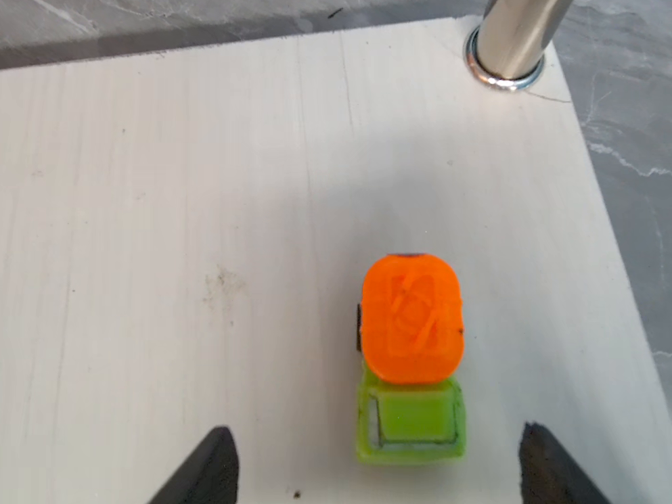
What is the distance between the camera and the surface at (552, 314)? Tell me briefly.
About 5.6 in.
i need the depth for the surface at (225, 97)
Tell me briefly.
6.6 in from the camera.
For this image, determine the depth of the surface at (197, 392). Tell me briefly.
Maybe 5.8 in.
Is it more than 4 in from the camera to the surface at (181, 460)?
Yep.
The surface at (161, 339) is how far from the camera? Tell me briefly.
Approximately 5.9 in.
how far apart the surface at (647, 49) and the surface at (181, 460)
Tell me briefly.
Somewhere around 11.3 in.
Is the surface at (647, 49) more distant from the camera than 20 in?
Nope.
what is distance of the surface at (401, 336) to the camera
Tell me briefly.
Maybe 4.4 in.
